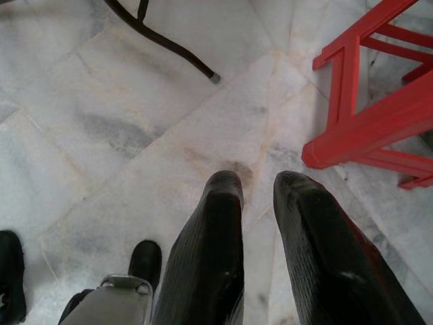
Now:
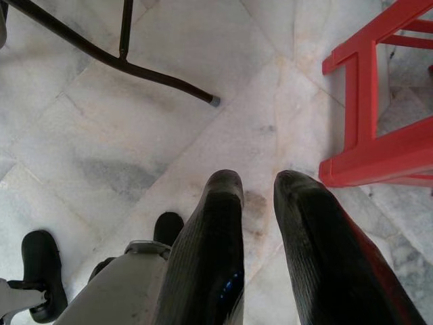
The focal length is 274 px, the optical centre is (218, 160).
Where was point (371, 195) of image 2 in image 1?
[346, 179]
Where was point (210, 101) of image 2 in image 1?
[210, 77]
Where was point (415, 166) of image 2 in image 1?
[385, 134]
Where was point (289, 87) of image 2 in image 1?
[283, 76]
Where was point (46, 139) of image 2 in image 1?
[52, 91]
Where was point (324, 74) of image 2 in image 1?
[313, 69]
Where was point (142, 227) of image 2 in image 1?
[134, 183]
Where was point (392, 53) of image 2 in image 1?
[373, 61]
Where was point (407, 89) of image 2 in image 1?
[383, 93]
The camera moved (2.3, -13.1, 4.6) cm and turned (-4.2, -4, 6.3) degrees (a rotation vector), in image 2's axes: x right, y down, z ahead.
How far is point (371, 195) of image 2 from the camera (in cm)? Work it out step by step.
Match in image 1: (346, 179)
Lens distortion: small
With the camera's turn undone = (346, 179) rotated by (4.2, 4, -6.3) degrees = (370, 144)
Shift in y = 144 - 195 = -51 px
Pixels from centre = 144 - 160 = -16 px
Depth = (focal length × move down - pixels from centre × move ahead) / shift = (274 × (-13.1) - (-16) × 4.6) / (-51) = (-3589.4 - (-73.6)) / (-51) = -3515.8 / (-51) = 68.9 cm
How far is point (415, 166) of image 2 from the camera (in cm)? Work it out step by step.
Match in image 1: (385, 134)
Lens distortion: small
With the camera's turn undone = (385, 134) rotated by (4.2, 4, -6.3) degrees = (409, 91)
Shift in y = 91 - 166 = -75 px
Pixels from centre = 91 - 160 = -69 px
Depth = (focal length × move down - pixels from centre × move ahead) / shift = (274 × (-13.1) - (-69) × 4.6) / (-75) = (-3589.4 - (-317.4)) / (-75) = -3272 / (-75) = 43.6 cm
